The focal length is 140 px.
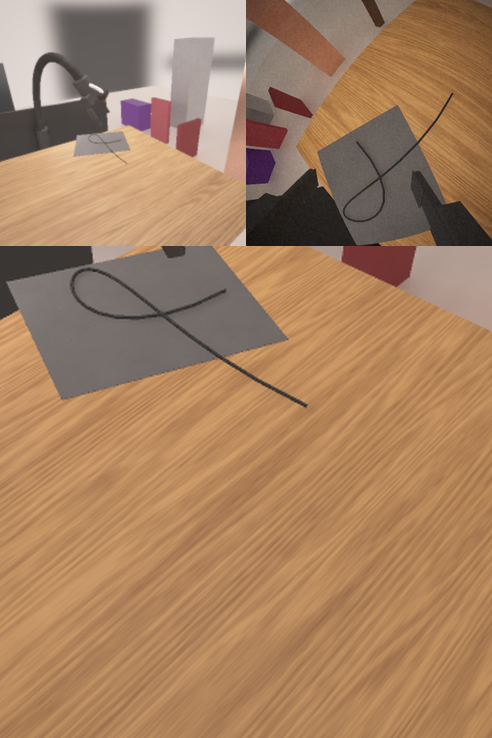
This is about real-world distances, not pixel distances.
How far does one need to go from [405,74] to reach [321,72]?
1.509 metres

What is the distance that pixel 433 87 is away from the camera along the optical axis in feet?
0.888

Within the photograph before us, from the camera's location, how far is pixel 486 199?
0.578ft

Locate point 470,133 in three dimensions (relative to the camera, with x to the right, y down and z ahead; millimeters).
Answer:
(202, 21, 222)

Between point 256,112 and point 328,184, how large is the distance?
203.9cm

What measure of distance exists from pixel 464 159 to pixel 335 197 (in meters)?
0.315

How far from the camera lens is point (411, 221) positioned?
0.230 metres

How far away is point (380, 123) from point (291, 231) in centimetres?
55.5

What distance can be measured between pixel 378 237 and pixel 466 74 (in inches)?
17.20

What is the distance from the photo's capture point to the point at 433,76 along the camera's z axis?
274 mm

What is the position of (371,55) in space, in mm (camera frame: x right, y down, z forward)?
(6, -188, 353)

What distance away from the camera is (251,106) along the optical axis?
1516 mm

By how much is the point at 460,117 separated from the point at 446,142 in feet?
0.199

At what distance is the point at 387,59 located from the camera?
0.330 meters

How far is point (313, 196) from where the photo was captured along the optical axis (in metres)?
0.642

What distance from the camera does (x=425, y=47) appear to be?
294mm

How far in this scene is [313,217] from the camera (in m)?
0.515

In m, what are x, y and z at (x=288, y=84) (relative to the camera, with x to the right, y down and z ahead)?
(-1.262, -0.596, 1.840)
